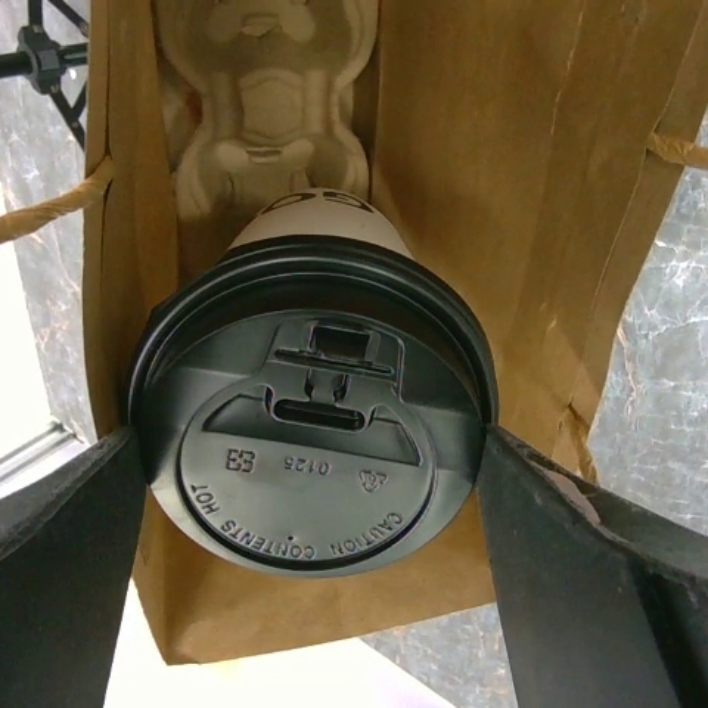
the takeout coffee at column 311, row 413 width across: 3.3 in.
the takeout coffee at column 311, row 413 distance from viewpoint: 5.5 in.
